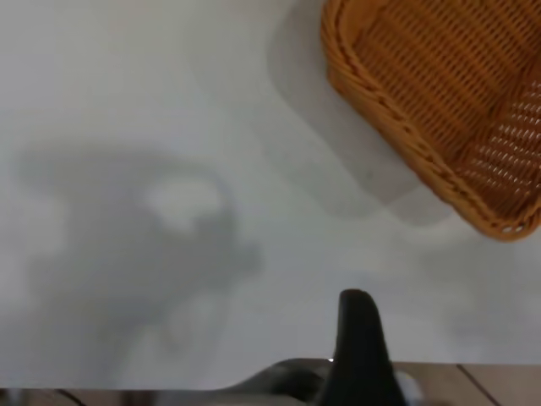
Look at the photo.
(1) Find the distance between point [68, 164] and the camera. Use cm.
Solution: ~34.9 centimeters
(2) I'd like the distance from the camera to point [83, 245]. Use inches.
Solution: ~13.9 inches
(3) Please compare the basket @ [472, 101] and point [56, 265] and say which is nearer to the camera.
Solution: point [56, 265]
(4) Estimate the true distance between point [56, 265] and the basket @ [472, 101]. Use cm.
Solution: ~33.9 centimeters
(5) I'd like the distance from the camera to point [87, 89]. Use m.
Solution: ~0.351 meters
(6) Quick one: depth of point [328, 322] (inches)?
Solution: ~4.3 inches
